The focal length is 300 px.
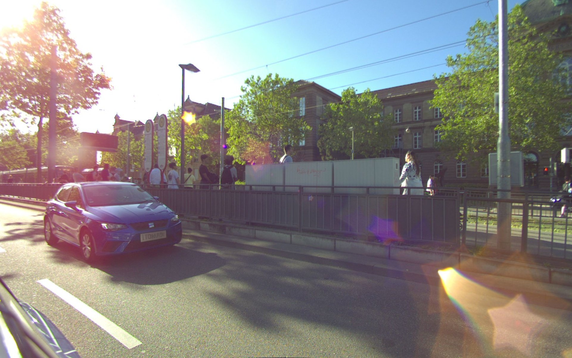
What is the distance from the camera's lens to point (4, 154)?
72.5m

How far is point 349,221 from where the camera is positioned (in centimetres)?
541

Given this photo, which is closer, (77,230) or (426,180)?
(77,230)

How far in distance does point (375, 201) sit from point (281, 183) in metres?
2.12

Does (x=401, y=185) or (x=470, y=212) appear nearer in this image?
(x=470, y=212)

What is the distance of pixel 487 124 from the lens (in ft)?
71.0

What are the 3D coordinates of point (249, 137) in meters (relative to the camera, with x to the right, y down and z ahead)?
(-4.50, -5.46, 41.24)

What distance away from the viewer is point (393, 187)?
16.6 ft

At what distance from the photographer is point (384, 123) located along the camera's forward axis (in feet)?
85.2

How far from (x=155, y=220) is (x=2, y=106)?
20.8 metres

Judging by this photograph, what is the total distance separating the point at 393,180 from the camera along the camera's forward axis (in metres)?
5.05

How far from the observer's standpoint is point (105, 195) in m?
8.30

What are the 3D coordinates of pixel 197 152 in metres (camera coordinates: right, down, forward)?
(-15.15, -4.56, 53.86)

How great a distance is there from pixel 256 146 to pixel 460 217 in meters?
34.6

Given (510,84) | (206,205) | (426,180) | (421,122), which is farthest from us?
(421,122)

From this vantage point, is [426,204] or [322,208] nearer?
[426,204]

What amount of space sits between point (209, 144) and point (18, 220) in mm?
40461

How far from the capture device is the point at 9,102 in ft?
63.9

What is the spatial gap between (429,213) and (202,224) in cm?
538

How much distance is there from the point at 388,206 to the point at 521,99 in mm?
21060

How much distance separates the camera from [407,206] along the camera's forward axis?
483 cm

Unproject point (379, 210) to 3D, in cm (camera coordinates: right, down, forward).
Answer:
(167, 54, 508)

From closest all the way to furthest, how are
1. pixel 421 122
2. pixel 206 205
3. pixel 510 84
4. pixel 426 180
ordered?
pixel 510 84 < pixel 426 180 < pixel 206 205 < pixel 421 122
